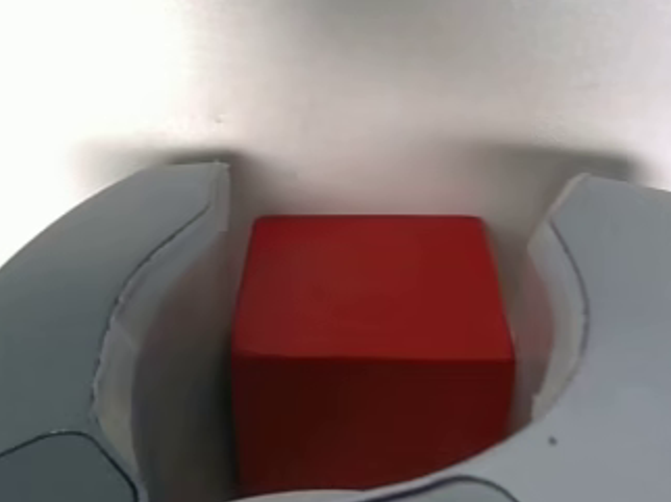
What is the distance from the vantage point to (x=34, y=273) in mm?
94

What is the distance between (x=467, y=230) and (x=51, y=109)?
7.5 centimetres

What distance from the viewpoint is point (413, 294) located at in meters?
0.125

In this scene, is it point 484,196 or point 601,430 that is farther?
point 484,196

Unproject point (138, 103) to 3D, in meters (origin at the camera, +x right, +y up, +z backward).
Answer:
(-0.034, 0.025, -0.136)

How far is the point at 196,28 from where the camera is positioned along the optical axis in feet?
0.423

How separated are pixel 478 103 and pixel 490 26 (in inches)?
0.50

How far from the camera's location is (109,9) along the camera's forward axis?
127 millimetres

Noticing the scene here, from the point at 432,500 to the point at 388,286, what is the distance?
2.53 inches

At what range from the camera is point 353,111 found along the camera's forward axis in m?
0.137

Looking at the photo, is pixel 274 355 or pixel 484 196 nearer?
pixel 274 355

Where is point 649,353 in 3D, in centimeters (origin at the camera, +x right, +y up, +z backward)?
(2.8, -0.9, -7.8)

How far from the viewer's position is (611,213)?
0.099 meters

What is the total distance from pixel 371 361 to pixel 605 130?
0.189 ft

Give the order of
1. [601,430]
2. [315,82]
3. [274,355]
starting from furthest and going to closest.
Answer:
[315,82], [274,355], [601,430]

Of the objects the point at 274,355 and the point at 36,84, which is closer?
the point at 274,355

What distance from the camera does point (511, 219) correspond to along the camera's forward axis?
148 millimetres

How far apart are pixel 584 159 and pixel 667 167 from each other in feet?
0.045

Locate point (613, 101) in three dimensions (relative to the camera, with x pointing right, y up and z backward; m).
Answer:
(0.043, 0.024, -0.136)

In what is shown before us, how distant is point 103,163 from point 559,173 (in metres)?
0.079

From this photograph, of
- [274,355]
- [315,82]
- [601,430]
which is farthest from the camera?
[315,82]

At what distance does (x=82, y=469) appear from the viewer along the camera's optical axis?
0.071m

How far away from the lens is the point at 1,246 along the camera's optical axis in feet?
0.501
